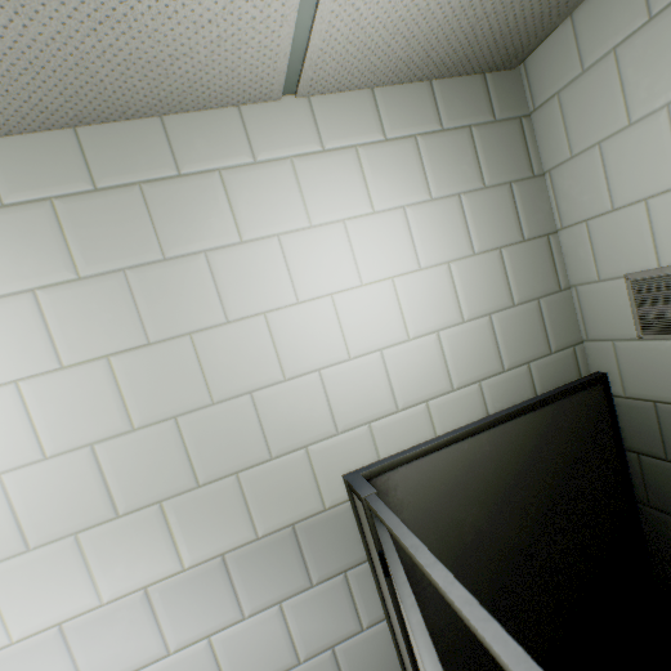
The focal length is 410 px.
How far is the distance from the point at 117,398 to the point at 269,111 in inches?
42.8

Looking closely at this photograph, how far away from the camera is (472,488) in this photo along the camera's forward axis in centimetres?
152

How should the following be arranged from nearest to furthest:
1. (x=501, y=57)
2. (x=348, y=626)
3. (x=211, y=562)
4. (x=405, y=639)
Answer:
(x=405, y=639), (x=211, y=562), (x=348, y=626), (x=501, y=57)

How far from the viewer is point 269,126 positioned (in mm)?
1483

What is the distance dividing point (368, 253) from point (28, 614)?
1.59m

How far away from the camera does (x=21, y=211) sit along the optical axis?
1307 mm

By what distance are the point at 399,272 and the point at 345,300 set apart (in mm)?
243

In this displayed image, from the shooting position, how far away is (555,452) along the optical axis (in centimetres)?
161

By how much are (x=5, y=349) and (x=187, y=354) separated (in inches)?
19.6

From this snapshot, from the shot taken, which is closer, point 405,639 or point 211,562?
point 405,639

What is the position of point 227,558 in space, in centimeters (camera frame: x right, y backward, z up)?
(-37, -141, -77)

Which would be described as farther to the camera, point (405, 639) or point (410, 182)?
point (410, 182)

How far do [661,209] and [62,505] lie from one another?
2.14 metres

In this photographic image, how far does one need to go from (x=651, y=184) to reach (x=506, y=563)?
1.47m

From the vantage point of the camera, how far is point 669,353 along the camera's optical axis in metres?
1.41

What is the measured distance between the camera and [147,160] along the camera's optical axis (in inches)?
54.8

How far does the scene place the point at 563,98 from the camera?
1568 millimetres

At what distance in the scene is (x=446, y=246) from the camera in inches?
64.1

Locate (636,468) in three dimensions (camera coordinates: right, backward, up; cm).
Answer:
(130, -167, -57)

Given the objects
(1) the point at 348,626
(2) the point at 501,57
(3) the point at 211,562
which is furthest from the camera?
(2) the point at 501,57

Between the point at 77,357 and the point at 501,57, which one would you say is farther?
the point at 501,57

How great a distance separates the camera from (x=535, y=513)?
1579 mm

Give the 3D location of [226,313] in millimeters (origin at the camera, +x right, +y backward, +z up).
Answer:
(-365, -1430, 69)
